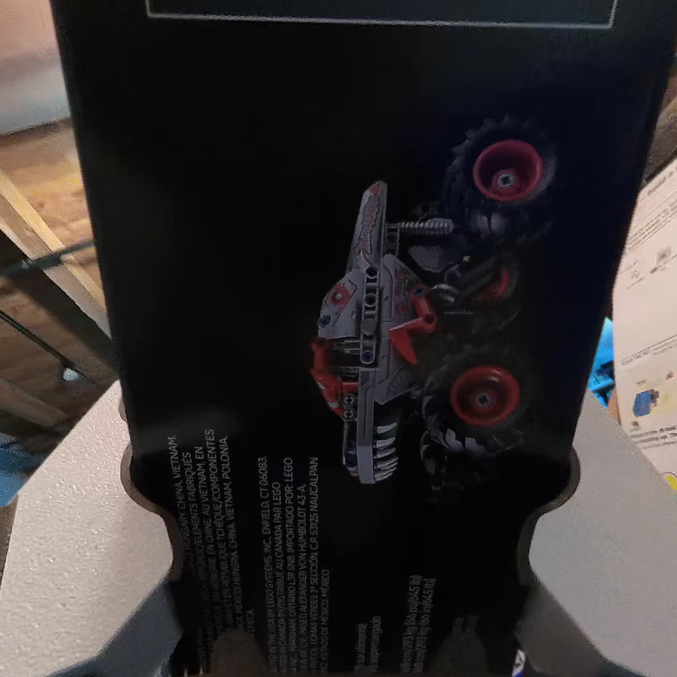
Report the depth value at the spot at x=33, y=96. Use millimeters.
1419 millimeters

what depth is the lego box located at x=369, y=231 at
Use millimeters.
73 millimeters

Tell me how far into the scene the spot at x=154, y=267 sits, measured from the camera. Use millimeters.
75 millimeters

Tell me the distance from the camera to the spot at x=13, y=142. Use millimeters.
2581 millimeters

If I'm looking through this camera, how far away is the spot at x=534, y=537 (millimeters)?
70 millimeters

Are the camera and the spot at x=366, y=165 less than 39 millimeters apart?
no

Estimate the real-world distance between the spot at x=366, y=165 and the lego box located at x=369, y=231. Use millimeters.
9 millimeters

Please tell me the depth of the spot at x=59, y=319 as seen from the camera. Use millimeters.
3958 millimeters

